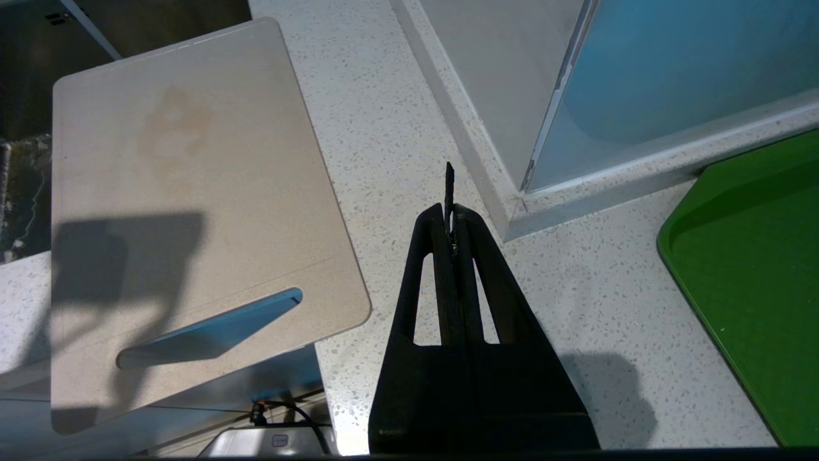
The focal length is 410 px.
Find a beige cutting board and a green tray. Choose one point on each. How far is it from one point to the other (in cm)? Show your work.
Beige cutting board: at (197, 228), depth ~ 36.1 cm
Green tray: at (738, 241), depth ~ 33.6 cm
Offset across the image ~ 45.9 cm
Depth offset = 36.1 - 33.6 = 2.5 cm
Straight-line distance = sqrt(offset across the image**2 + depth offset**2) = sqrt(45.9**2 + 2.5**2) = 46.0 cm
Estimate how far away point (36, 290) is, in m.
0.342
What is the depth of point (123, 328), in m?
0.327
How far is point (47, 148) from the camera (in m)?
0.705
